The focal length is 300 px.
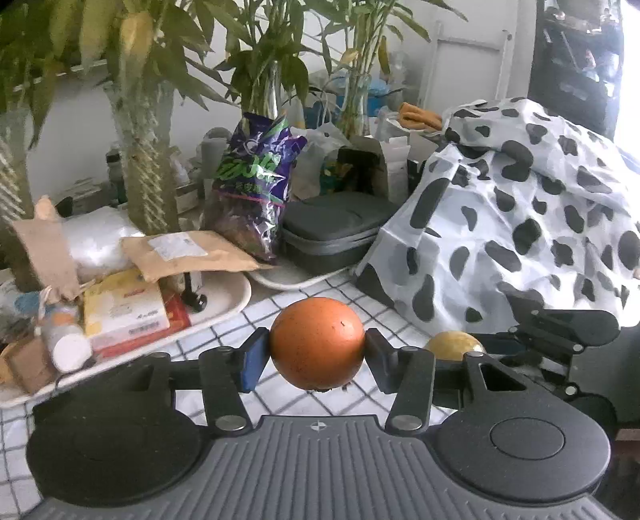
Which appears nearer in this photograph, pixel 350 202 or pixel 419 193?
pixel 419 193

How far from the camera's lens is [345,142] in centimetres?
59.3

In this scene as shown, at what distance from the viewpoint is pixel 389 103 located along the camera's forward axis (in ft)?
3.35

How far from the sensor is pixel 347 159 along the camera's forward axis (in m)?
0.55

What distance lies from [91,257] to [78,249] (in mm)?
25

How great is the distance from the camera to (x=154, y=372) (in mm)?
81

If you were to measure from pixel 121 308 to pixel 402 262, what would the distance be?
14.89 inches

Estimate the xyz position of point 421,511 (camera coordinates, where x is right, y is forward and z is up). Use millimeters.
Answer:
(17, 35, -41)

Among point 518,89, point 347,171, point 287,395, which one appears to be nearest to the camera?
point 287,395

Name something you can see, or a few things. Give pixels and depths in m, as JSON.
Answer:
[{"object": "white tray", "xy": [224, 298], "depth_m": 0.384}, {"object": "cow-print cloth", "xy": [520, 208], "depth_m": 0.441}, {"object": "grey case", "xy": [336, 232], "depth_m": 0.413}, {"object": "yellow-brown fruit", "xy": [454, 345], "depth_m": 0.198}, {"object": "checked tablecloth", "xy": [257, 312], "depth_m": 0.379}, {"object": "purple bag", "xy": [256, 188], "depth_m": 0.397}]

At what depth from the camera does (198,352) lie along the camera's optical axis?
0.32 m

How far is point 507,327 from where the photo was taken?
32.7 cm

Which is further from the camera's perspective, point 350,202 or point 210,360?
point 350,202

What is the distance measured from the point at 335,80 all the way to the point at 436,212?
77.7cm

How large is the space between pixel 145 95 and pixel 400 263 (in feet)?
1.37

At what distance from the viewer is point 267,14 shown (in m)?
0.34

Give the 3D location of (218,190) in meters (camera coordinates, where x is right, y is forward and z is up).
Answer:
(-0.147, 0.412, 0.113)

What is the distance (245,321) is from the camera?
36.3 cm
